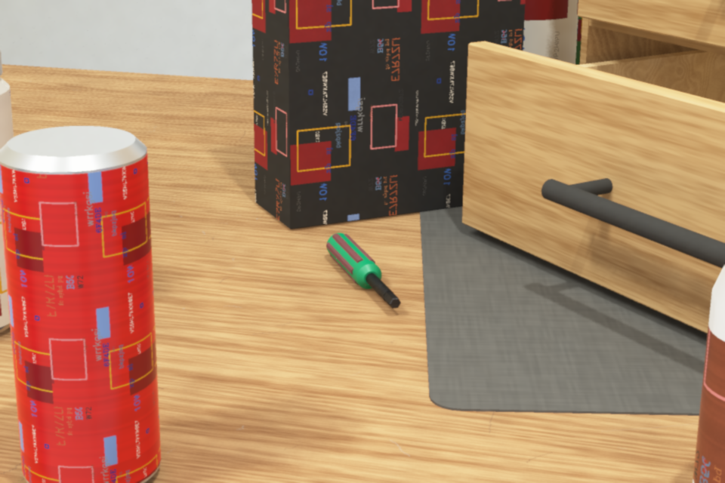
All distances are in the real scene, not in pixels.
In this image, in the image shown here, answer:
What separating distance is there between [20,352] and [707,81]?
0.535m

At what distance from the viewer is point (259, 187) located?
84.3cm

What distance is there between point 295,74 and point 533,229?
166 mm

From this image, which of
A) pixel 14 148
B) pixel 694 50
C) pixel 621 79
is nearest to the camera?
pixel 14 148

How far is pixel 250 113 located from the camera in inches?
43.20

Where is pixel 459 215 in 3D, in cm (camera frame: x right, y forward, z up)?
(6.1, 83.4, 1.6)

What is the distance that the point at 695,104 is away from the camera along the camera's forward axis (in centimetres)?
61.8

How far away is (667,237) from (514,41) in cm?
26.8

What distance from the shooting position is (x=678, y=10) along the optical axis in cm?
72.8

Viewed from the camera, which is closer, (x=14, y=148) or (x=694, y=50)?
(x=14, y=148)

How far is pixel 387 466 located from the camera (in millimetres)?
524

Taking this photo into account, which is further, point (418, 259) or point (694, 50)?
point (694, 50)

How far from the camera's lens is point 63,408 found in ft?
1.572

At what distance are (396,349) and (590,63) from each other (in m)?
0.269

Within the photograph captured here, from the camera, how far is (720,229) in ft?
2.025

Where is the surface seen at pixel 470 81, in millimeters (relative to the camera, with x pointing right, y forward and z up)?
(62, 766, 93)

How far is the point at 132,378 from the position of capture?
1.594 ft
